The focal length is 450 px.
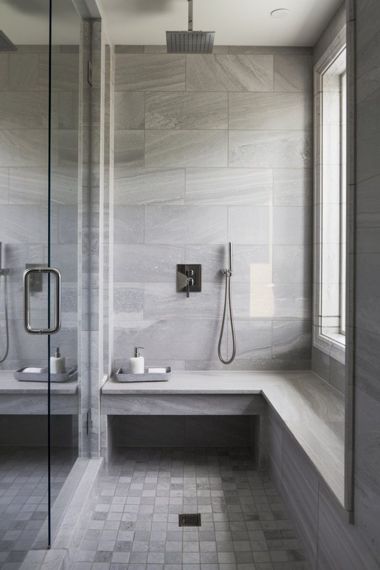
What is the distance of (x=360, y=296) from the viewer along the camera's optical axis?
4.51ft

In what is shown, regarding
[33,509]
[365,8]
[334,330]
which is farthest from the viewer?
[334,330]

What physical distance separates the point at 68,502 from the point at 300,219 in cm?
228

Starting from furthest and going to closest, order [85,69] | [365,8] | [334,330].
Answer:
[334,330] > [85,69] > [365,8]

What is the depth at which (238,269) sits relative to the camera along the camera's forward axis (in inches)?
124

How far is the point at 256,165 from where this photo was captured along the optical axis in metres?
3.16

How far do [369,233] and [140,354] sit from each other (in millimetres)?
2148

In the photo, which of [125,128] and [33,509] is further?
[125,128]

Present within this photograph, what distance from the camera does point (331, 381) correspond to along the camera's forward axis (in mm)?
2820

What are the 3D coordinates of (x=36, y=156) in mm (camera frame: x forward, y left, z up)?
(1638, 557, 467)

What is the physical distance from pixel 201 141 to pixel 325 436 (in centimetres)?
208

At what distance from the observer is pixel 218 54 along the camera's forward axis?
3.14 meters

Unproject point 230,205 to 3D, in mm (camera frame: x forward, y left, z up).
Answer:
(3156, -281, 556)

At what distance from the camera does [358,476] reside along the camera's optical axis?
4.56 feet

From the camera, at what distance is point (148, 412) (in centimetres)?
278

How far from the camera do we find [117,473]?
2732 millimetres

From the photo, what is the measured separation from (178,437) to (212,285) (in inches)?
43.1

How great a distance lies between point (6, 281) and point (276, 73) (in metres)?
2.58

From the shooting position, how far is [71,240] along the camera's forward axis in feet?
7.24

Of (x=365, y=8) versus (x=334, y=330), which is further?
(x=334, y=330)

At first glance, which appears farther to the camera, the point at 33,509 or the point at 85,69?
the point at 85,69

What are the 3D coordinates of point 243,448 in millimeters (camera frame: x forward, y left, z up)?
(3152, -378, -1148)

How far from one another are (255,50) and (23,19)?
2.10 metres
